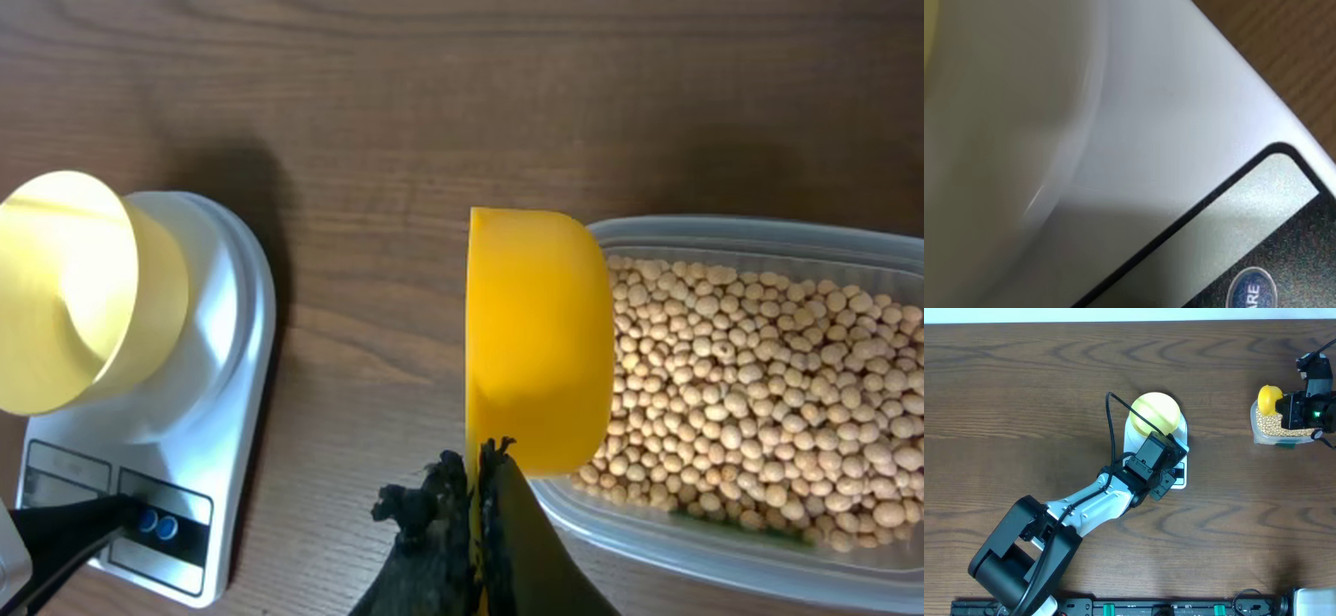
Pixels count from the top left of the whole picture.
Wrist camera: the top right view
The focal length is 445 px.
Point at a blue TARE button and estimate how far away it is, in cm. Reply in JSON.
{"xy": [1253, 301], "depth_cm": 9.7}
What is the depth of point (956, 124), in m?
0.087
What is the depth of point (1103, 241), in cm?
9.7
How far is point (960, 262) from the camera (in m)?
0.092
